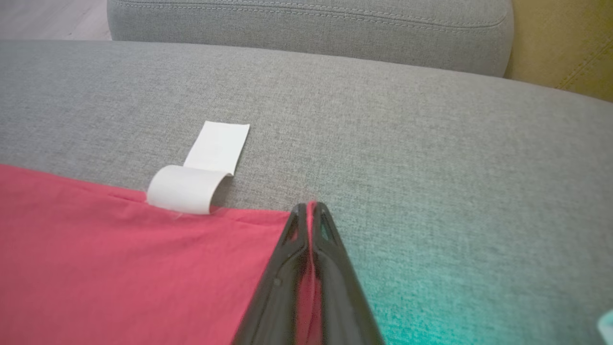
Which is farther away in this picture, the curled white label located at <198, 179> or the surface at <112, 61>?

My answer is the surface at <112, 61>.

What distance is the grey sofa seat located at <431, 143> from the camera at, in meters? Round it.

The grey sofa seat located at <431, 143> sits about 0.12 m away.

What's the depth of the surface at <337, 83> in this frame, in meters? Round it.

The depth is 0.15 m.

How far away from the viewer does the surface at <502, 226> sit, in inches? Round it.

Its depth is about 4 in.

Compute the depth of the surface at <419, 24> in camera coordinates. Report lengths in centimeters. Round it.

I'd say 24 cm.

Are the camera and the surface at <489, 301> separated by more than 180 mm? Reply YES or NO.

NO

